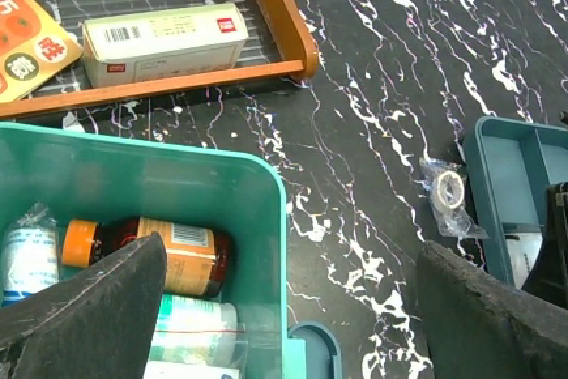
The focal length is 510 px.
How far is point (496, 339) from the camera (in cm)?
9.0
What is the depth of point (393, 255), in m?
0.421
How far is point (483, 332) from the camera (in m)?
0.097
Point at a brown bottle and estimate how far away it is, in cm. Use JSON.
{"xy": [196, 251], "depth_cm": 31.0}
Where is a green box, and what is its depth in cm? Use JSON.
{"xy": [3, 166], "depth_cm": 25.7}
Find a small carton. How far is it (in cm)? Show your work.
Pixel: (191, 41)
Opposite edges: (82, 55), (246, 32)
Size in pixels = √((246 - 82)² + (55 - 32)²) = 166 px
Physical size ≈ 11.8 cm
Depth = focal length · physical size / size in pixels = 510 · 11.8 / 166 = 36.3 cm
